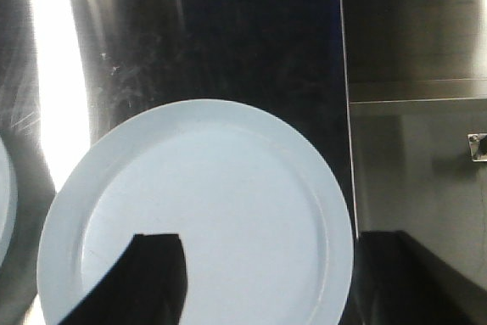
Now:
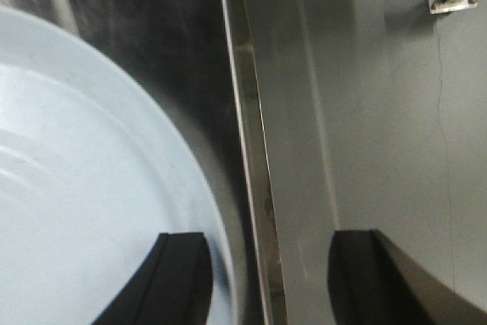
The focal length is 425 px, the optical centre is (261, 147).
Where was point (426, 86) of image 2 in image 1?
[470, 224]
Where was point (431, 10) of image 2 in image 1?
[473, 159]
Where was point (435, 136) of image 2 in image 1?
[481, 272]
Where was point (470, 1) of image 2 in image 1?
out of view
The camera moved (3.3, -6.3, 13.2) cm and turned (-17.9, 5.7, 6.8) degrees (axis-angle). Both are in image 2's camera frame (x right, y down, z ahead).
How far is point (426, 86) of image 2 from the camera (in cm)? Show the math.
In image 1: (470, 224)
Lens distortion: small
With the camera's turn undone = (470, 224) rotated by (17.9, -5.7, -6.8) degrees = (419, 68)
Parallax in y = 68 − 86 = -18 px
Pixels from centre = 68 − 147 = -79 px
Depth = (focal length × move down − pixels from centre × move ahead) ÷ parallax = (425 × (-6.3) − (-79) × 13.2) ÷ (-18) = (-2677.5 − (-1042.8)) ÷ (-18) = -1634.7 ÷ (-18) = 90.8 cm
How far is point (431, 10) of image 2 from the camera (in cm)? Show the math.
In image 1: (473, 159)
Lens distortion: small
With the camera's turn undone = (473, 159) rotated by (17.9, -5.7, -6.8) degrees = (423, 2)
Parallax in x = 423 − 431 = -8 px, too small to triangulate
Depth ≈ 88.6 cm
